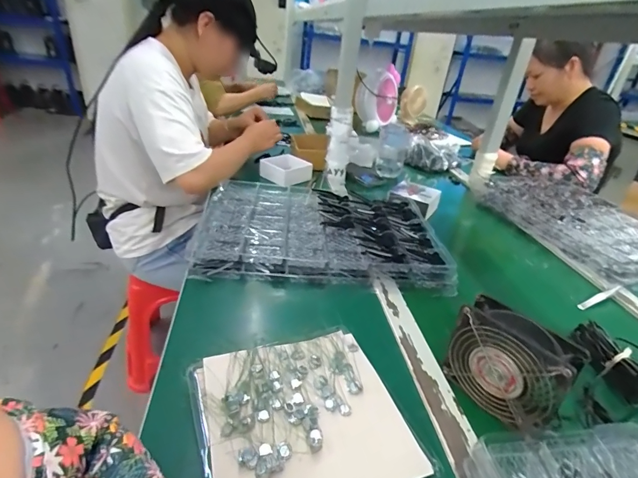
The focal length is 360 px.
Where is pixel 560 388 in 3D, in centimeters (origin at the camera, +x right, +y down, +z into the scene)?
(23.6, 14.7, 35.4)

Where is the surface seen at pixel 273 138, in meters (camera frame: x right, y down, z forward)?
(-0.137, -0.300, 1.077)

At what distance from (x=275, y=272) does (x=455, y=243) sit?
3.045 feet

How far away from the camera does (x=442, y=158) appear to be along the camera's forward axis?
1.238 m

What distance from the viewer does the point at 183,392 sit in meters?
0.386

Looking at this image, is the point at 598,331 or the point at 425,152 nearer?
the point at 598,331

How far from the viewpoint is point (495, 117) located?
104.0 cm

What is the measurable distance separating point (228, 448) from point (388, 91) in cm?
172.1

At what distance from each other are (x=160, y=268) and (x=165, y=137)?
1.259ft

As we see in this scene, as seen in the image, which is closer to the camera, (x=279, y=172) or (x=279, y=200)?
(x=279, y=200)

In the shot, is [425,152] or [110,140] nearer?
[110,140]

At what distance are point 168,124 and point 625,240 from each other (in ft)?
3.488

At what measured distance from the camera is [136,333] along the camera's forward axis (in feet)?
4.148

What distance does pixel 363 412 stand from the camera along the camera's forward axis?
1.235 ft

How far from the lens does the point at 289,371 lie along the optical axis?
41.2cm

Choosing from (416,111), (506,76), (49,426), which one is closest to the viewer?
(49,426)

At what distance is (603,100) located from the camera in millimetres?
1186

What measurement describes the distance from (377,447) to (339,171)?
778mm

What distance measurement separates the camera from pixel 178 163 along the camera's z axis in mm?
834

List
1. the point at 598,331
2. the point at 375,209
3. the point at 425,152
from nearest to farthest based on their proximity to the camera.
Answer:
the point at 598,331 < the point at 375,209 < the point at 425,152

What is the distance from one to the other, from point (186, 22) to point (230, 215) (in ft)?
2.147

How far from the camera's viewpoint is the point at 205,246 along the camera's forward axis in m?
0.601

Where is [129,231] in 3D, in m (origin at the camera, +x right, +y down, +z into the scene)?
(-0.516, -0.020, 0.985)
